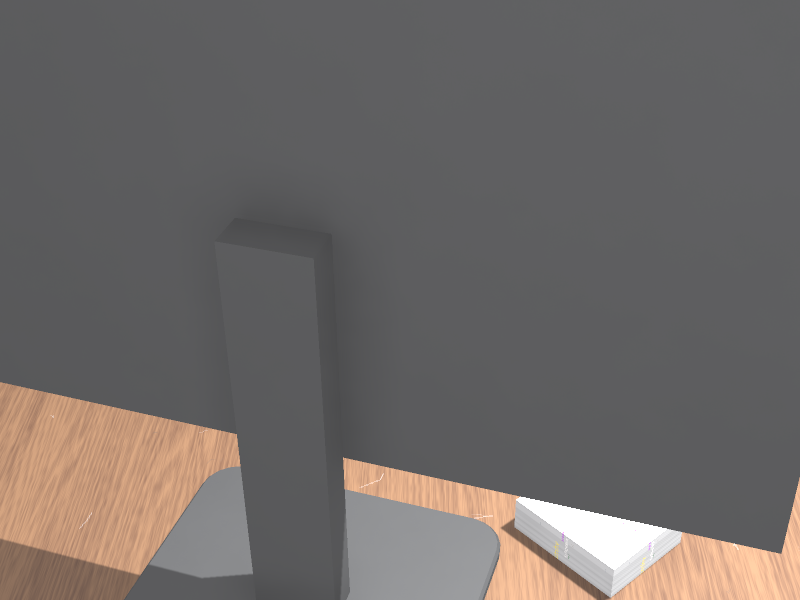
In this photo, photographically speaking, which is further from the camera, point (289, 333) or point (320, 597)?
point (320, 597)

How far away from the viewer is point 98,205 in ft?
2.167

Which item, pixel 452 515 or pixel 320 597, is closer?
pixel 320 597

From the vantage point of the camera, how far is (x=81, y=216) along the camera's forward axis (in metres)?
0.669

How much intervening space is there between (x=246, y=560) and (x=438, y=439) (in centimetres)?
19.6

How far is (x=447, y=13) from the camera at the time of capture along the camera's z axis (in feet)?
1.745

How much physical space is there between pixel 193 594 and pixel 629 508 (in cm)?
29.3

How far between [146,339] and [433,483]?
26.2cm

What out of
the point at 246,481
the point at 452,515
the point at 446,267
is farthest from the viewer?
the point at 452,515

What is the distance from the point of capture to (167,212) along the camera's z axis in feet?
2.124

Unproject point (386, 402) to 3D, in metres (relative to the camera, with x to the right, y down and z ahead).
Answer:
(-0.008, 0.058, 0.672)

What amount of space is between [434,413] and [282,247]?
0.133 meters

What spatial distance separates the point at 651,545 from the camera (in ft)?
2.572

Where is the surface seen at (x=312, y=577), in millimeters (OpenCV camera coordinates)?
(-54, 171, 734)

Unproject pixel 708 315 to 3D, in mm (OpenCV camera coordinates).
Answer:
(148, 7, 573)

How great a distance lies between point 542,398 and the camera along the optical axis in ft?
2.080

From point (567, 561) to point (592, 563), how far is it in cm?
2.5

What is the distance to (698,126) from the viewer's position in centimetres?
52.3

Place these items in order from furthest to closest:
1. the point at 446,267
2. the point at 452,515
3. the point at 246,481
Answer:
1. the point at 452,515
2. the point at 246,481
3. the point at 446,267

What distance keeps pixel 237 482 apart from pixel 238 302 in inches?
10.32

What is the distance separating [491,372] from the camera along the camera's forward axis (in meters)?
0.635

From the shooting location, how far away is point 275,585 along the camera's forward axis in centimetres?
75.0
